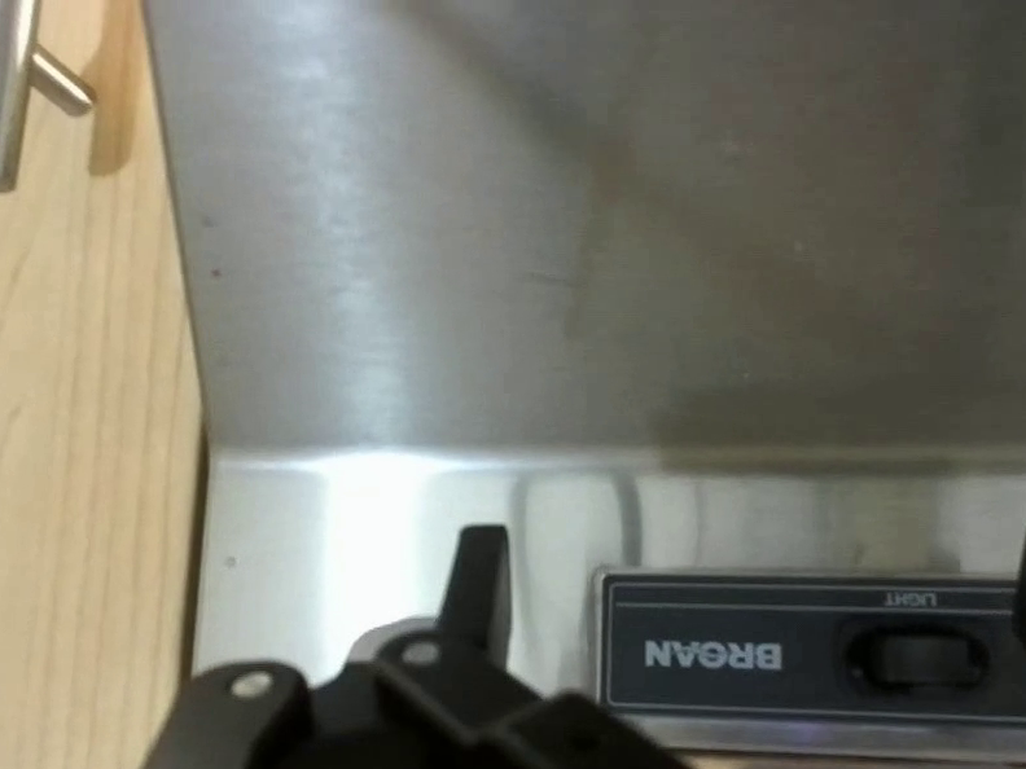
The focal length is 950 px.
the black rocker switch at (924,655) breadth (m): 0.013
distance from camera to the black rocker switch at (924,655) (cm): 19.8
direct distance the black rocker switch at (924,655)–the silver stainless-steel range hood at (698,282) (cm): 9.3
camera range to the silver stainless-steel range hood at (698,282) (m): 0.168
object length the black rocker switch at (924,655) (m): 0.028
